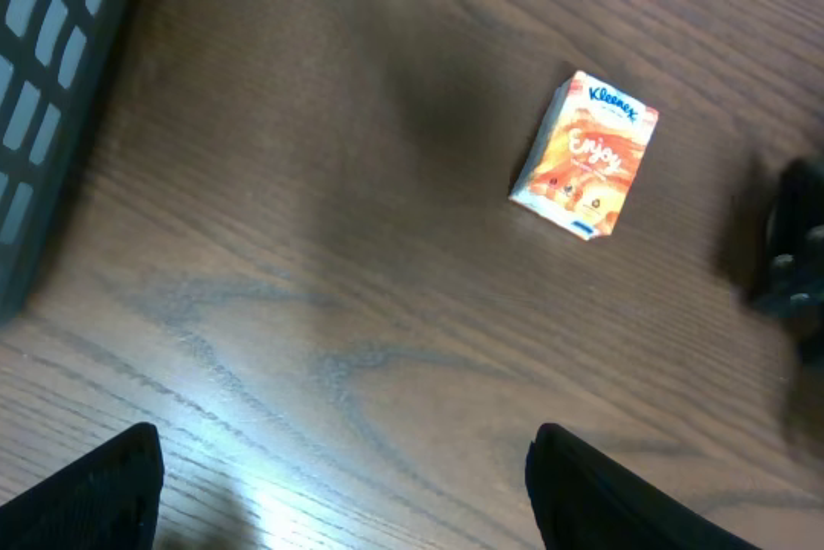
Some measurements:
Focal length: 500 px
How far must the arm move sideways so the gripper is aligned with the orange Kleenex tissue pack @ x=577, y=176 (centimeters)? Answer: Right: 11.9cm
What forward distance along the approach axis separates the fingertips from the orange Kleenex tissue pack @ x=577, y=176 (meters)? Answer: 0.176m
